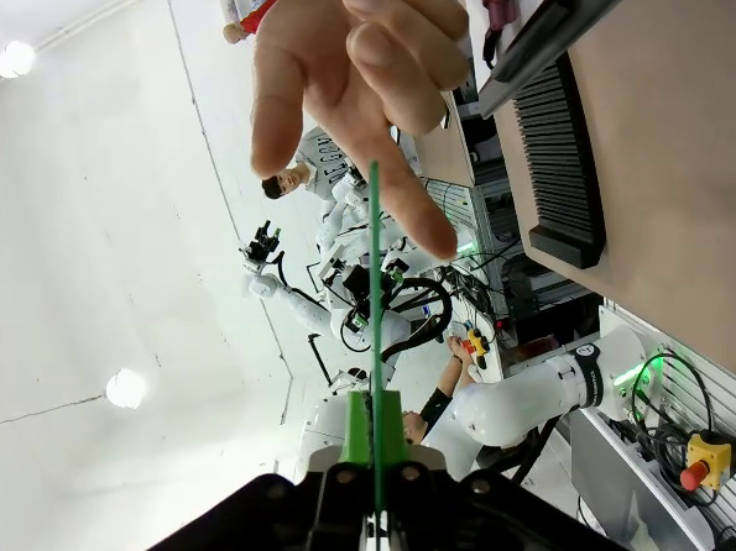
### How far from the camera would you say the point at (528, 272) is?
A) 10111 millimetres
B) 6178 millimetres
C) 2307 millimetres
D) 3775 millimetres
C

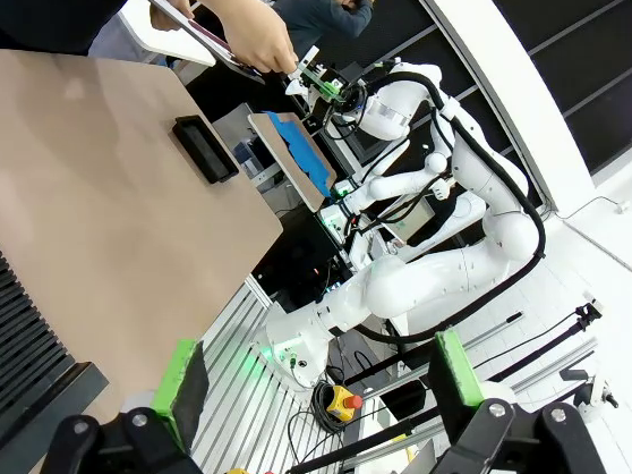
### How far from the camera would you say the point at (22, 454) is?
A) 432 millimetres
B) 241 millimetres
B

